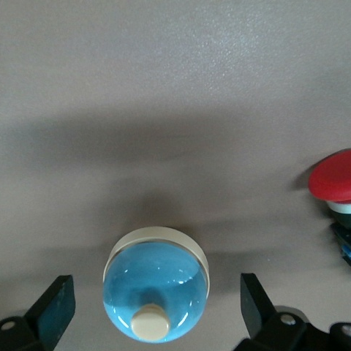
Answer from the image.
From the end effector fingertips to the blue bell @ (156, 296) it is 2.1 centimetres.
